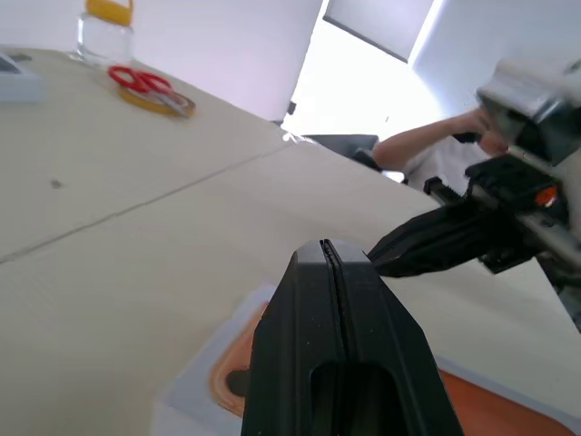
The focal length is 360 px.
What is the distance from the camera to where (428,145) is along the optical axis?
89.7cm

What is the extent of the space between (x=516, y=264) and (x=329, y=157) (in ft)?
1.395

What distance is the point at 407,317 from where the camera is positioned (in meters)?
0.068

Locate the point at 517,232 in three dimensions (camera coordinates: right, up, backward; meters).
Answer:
(0.130, -0.008, -0.204)

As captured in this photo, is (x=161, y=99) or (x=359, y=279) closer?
(x=359, y=279)

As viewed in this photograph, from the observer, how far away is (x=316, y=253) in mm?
86

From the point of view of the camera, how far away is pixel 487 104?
182 millimetres

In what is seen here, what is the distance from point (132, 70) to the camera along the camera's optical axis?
55.4cm

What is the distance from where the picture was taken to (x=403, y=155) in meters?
0.907

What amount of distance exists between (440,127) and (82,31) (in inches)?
30.37

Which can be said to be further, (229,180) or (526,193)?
(229,180)

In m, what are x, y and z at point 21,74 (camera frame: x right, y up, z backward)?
(-0.280, 0.151, -0.366)

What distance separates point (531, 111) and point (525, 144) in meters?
0.029

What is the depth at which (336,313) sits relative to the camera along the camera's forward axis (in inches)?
2.55

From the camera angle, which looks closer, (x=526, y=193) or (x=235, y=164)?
(x=526, y=193)

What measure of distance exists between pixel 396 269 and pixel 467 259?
0.043 metres

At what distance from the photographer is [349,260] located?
8.1 centimetres
